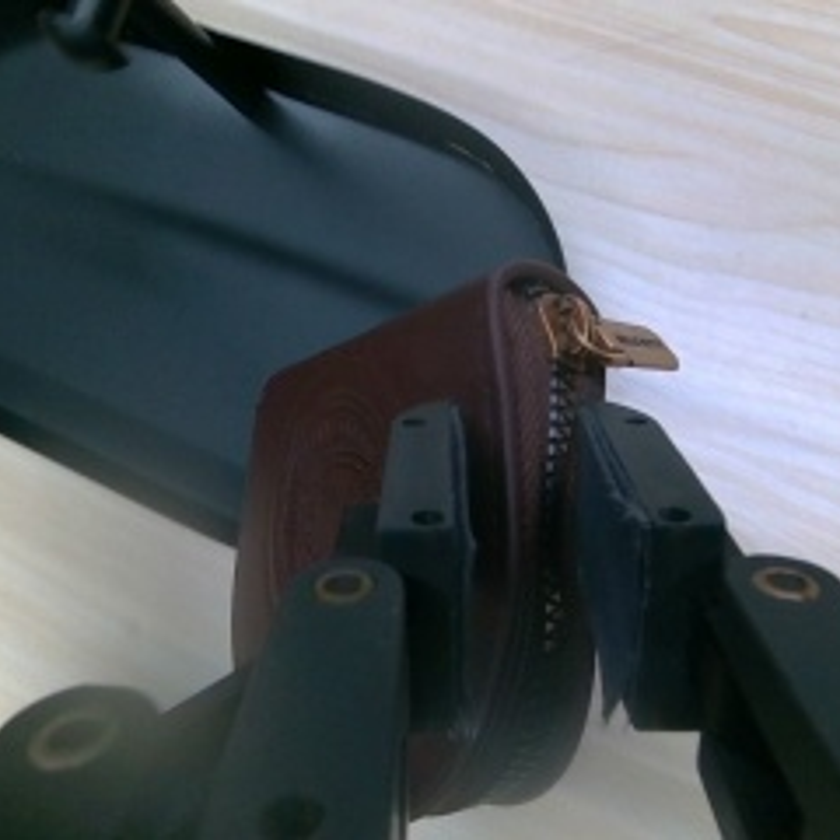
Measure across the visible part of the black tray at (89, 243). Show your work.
True size ~ 16.2 cm
Edges: (52, 457), (250, 47)
Size in the image = sqrt((250 - 52)**2 + (457 - 47)**2) = 455 px
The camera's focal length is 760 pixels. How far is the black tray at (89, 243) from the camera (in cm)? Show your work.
Depth = focal length * true size / size in the image = 760 * 16.2 / 455 = 27.1 cm
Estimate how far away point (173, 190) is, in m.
0.278
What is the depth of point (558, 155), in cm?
25.7
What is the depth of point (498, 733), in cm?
12.0
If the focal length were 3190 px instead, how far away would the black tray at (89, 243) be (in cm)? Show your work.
Depth = focal length * true size / size in the image = 3190 * 16.2 / 455 = 113.6 cm
